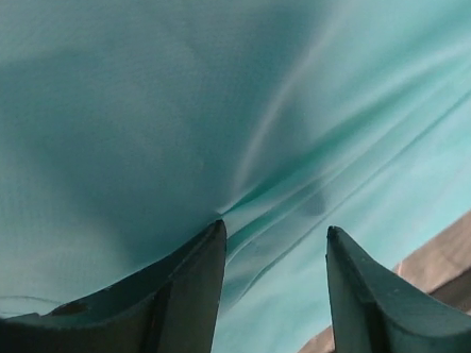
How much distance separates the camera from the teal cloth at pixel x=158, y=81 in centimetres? Roughly 10.2 cm.
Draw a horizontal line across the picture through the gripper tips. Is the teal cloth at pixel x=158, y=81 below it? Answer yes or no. No.
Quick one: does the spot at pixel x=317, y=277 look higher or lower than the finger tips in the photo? Lower.
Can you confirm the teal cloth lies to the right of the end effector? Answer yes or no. No
